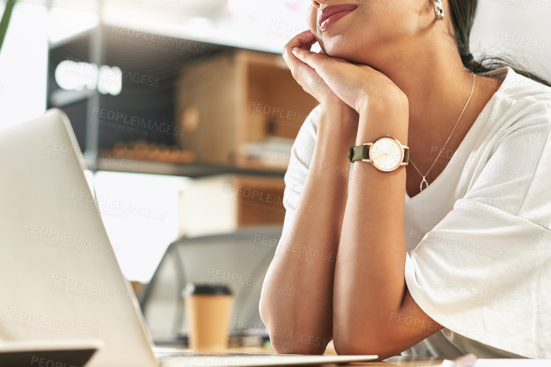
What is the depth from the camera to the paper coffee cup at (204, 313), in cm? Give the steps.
Edge pixels: (207, 283), (207, 351)
Physical size parallel to the image plane ≈ 13.6 cm
Apparent size = 351 − 283 = 68 px
Focal length ≈ 700 px
Distance = focal length × physical size ÷ apparent size = 700 × 13.6 ÷ 68 = 140.0 cm
